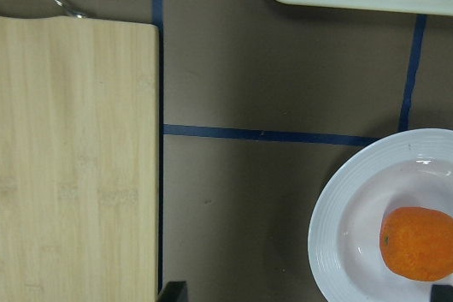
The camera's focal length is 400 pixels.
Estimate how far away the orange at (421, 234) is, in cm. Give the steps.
Actual size ≈ 6.8 cm
Endpoints: (421, 208), (421, 280)
Size in the image = 280 - 208 = 72 px
Depth = focal length × actual size / size in the image = 400 × 6.8 / 72 = 37.8 cm
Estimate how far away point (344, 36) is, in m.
0.37
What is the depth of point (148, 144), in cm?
37.8
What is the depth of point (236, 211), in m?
0.41
